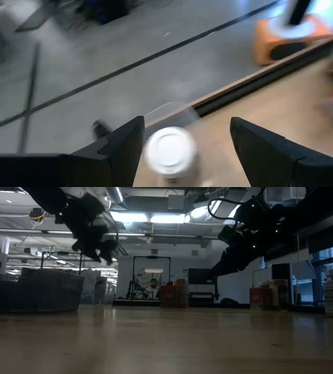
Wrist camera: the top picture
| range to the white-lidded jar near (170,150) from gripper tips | 2.2 in |
